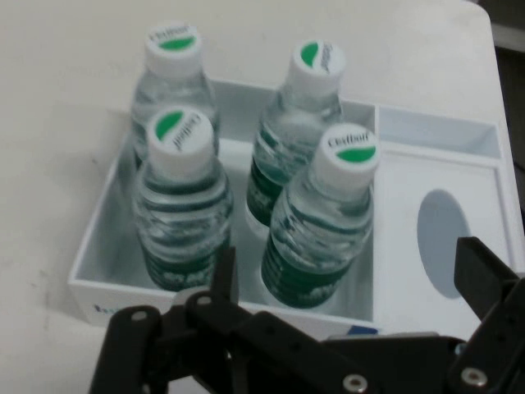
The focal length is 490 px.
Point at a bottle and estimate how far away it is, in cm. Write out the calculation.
Location: (183, 199)
Endpoints: (133, 208), (229, 186)
Apparent size = √((229 − 133)² + (208 − 186)²) = 98 px
Physical size ≈ 5.5 cm
Depth = focal length × physical size ÷ apparent size = 490 × 5.5 ÷ 98 = 27.5 cm
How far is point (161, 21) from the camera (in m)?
0.564
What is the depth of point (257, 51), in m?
0.554
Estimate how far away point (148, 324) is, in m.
0.123
